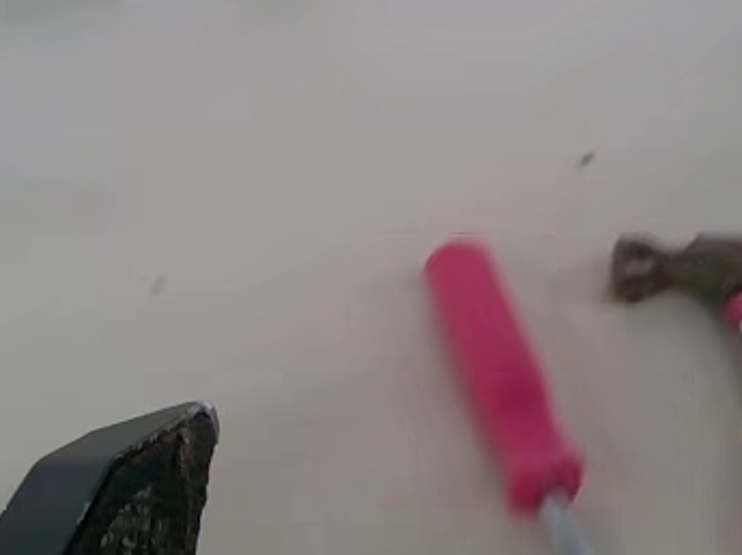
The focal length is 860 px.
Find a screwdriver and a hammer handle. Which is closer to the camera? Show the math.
Screwdriver: pixel (493, 358), depth ≈ 22.0 cm
Hammer handle: pixel (540, 465), depth ≈ 19.7 cm
Comparison: 19.7 < 22.0
Answer: hammer handle
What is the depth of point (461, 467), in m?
0.21
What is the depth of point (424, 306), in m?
0.25
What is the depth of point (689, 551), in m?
0.19
